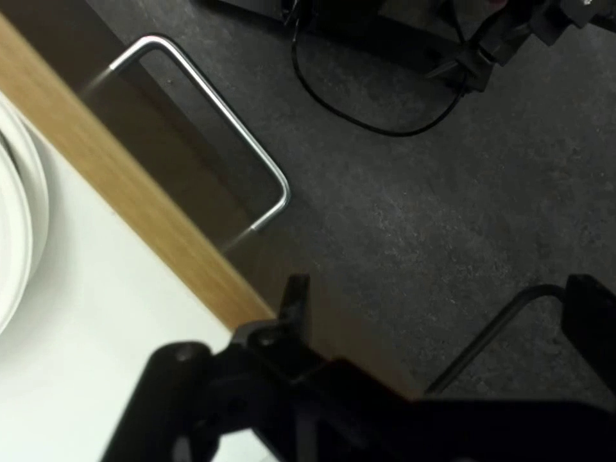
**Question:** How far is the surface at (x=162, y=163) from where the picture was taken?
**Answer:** 19 centimetres.

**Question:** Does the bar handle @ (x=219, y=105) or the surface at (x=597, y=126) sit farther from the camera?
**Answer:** The surface at (x=597, y=126).

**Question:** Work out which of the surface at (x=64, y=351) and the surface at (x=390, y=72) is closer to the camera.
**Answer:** The surface at (x=64, y=351).

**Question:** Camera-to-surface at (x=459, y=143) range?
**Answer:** 94 centimetres.

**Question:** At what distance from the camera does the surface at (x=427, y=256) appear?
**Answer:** 98 centimetres.

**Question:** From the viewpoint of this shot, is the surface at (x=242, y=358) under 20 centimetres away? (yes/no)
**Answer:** Yes.

